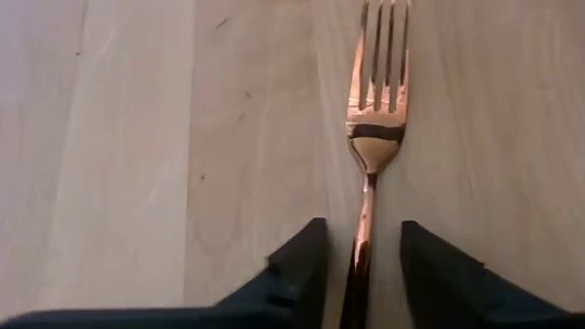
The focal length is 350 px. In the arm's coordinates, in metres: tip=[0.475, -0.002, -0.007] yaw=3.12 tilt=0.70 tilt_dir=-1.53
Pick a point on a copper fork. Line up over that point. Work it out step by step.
Copper fork: at (378, 122)
Going straight down, the gripper lands at: (373, 240)
Error right in the image ≈ 0.002 m
Error up in the image ≈ 0.035 m
Image right, in the arm's axes = (cos(yaw), sin(yaw)) = (cos(3.12), sin(3.12)) = (-1.000, 0.022)
Image up, in the arm's axes = (-sin(yaw), cos(yaw)) = (-0.022, -1.000)
Move = error right · image right + error up · image up = 0.002 · (-1.000, 0.022) + 0.035 · (-0.022, -1.000) = (-0.003, -0.035) m
Target = tip + move = (0.475, -0.002) + (-0.003, -0.035) = (0.472, -0.037) m
Length of the move = √((-0.003)² + (-0.035)²) = 0.035 m
Already lined up (within 0.02 m)? 0.035 ≥ 0.02, so no
